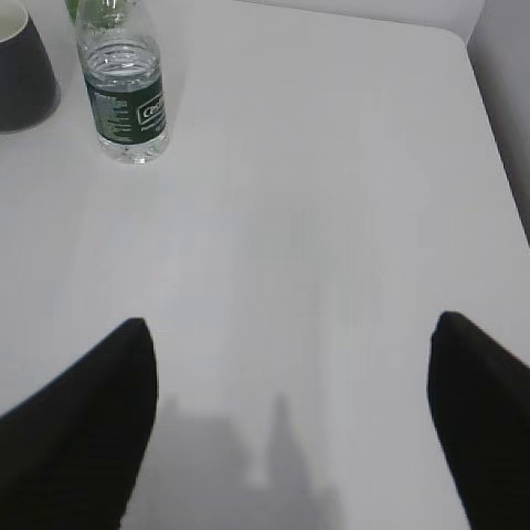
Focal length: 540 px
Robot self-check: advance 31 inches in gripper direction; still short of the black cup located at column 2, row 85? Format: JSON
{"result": false}

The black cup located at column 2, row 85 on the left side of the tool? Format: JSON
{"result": true}

